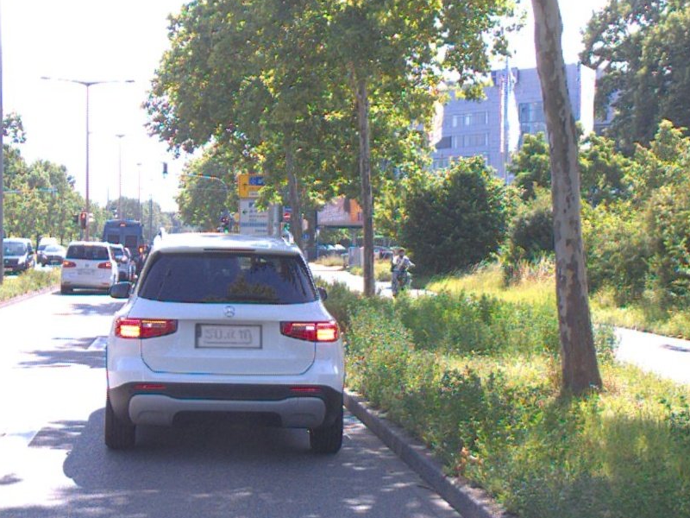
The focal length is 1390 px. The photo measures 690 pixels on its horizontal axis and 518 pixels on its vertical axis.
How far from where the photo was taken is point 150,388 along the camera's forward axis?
9.83 metres

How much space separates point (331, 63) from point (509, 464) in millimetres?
17870

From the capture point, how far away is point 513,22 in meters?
30.9

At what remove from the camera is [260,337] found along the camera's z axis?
10.0 metres

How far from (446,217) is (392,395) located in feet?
156

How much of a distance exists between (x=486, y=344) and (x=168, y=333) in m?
9.92

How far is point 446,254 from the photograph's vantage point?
5989 centimetres

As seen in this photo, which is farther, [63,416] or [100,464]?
[63,416]

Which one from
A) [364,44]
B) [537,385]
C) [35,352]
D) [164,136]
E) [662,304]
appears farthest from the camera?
[164,136]

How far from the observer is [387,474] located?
32.4ft

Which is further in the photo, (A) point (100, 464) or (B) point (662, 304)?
(B) point (662, 304)

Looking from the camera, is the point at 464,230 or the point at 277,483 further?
the point at 464,230

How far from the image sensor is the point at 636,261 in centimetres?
3471

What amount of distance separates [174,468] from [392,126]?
31.9 metres

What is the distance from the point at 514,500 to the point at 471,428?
1182 mm

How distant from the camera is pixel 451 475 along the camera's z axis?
29.7 ft

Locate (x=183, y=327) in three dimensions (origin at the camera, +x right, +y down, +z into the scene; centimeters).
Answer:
(-116, 47, 991)

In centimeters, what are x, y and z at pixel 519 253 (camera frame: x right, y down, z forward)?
(571, -18, 4666)

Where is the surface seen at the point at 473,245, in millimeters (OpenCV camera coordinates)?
(5497, -557, 60866)

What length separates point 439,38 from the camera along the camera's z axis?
30.2 metres

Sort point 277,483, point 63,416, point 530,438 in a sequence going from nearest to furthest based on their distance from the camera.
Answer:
point 277,483
point 530,438
point 63,416

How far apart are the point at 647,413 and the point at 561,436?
8.86 feet

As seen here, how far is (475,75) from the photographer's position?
30011mm
